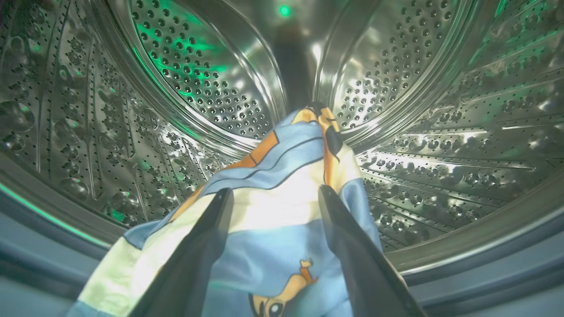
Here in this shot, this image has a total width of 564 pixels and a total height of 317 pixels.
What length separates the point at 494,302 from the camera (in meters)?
0.10

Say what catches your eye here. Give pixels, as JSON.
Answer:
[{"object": "clothes", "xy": [282, 145]}, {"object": "drum", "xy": [198, 87]}]

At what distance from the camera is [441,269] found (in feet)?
0.43

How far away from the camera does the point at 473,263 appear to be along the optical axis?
12.3 cm
